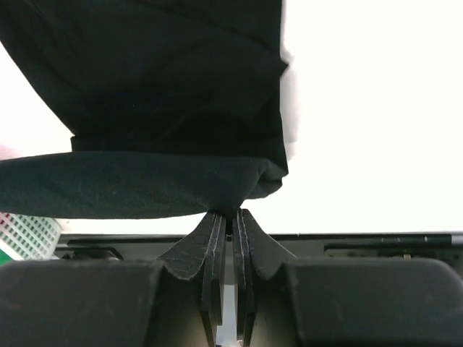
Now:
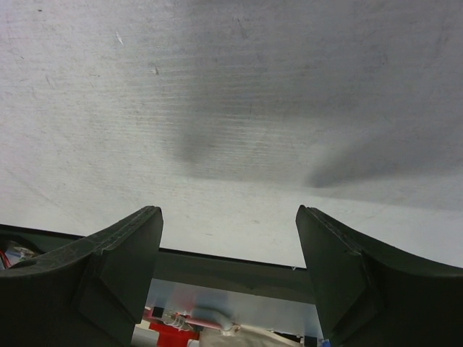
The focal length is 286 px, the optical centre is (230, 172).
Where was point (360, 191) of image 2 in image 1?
[300, 148]
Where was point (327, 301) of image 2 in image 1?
on the gripper
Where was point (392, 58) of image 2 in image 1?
[273, 77]
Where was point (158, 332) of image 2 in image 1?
out of view
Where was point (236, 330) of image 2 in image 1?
out of view
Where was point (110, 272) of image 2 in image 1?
on the gripper
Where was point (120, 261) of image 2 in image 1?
on the gripper
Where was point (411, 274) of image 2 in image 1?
on the gripper
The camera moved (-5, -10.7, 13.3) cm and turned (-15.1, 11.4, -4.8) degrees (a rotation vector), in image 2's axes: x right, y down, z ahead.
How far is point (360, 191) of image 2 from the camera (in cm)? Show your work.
Same point in image 1: (300, 148)
Lens distortion: small
With the camera's turn undone = (300, 148) rotated by (15.1, -11.4, 4.8) degrees = (249, 74)
Disparity in y = 74 - 191 = -117 px
Pixels from centre = 74 - 172 = -98 px
Depth = (focal length * move down - pixels from centre * move ahead) / disparity = (286 * (-10.7) - (-98) * 13.3) / (-117) = (-3060.2 - (-1303.4)) / (-117) = -1756.8 / (-117) = 15.0 cm
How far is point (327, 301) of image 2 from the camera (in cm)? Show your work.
Same point in image 1: it moves with the camera, so can't triangulate
Estimated depth ~ 10.7 cm
